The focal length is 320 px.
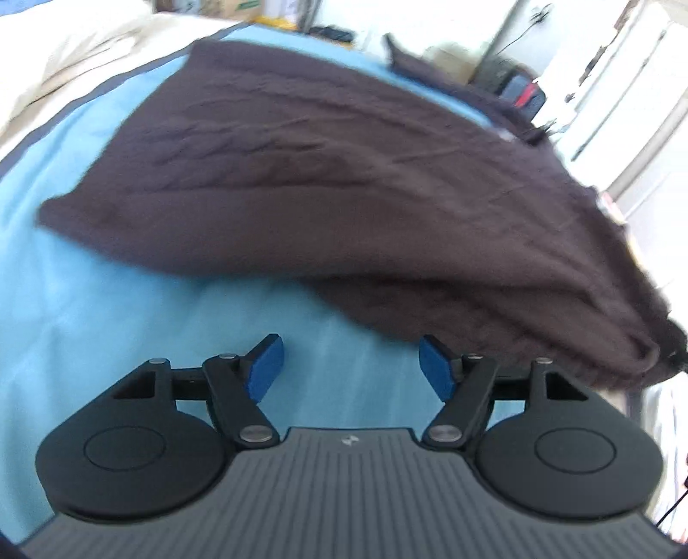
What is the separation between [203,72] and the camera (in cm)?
25.2

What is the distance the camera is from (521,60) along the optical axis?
128.2 centimetres

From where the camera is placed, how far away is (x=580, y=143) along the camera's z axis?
2033 millimetres

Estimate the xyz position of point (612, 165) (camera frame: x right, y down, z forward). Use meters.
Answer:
(2.224, -0.894, 1.953)

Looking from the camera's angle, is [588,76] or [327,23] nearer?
[588,76]

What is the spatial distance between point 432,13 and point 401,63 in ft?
4.66

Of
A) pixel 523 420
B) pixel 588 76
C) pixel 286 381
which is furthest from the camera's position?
pixel 588 76

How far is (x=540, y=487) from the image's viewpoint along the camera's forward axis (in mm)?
41

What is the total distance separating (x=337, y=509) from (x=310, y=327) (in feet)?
0.38

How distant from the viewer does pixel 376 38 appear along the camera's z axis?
1.42 metres

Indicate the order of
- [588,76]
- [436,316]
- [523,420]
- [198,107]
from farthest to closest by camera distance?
1. [588,76]
2. [198,107]
3. [436,316]
4. [523,420]

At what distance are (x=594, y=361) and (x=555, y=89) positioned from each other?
1378 mm

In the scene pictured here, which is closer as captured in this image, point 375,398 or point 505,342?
point 375,398

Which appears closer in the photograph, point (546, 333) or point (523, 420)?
point (523, 420)

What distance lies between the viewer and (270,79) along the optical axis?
0.28 metres

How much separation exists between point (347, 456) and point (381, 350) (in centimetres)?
10.8

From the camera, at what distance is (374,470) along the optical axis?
52mm

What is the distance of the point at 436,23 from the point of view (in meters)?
1.33

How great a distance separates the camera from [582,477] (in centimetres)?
4.0

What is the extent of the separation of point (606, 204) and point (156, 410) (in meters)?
0.74

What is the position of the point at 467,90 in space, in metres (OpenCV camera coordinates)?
(0.191, -0.296, 0.444)

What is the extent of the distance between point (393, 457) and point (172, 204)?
16.3 cm

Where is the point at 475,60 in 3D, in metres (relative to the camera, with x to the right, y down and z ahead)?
(0.727, -1.226, 1.488)
